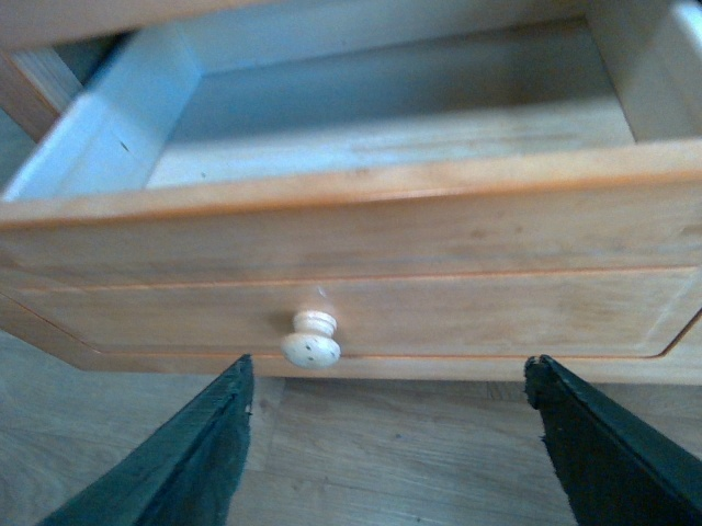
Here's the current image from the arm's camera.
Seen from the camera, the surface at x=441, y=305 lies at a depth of 167 millimetres.
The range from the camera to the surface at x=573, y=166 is 114 millimetres.
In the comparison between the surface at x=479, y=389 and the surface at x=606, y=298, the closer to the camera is the surface at x=606, y=298.
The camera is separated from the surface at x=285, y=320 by 190 millimetres.
